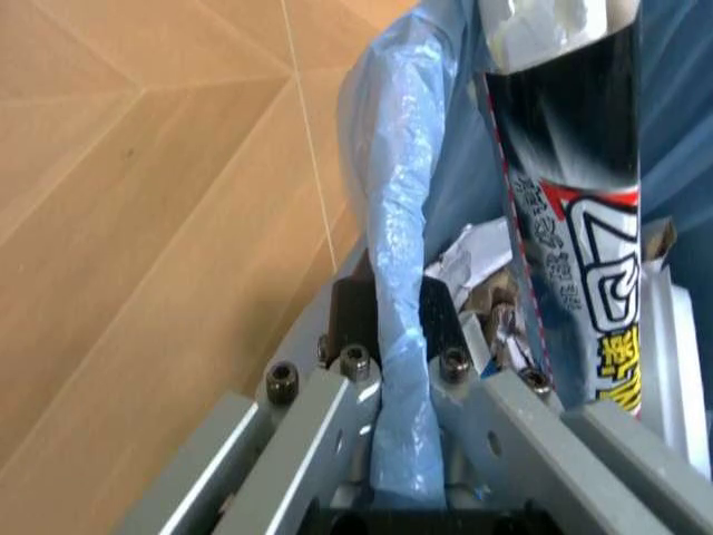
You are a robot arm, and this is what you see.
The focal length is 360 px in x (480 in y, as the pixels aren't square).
The distance from the camera to the thin tube at <403, 223> comes out to 11 cm.
Comparing how far point <246, 353> and point <234, 90> are from the camera, the nearer is point <246, 353>.
The photo places point <107, 197> at a depth of 42 cm.
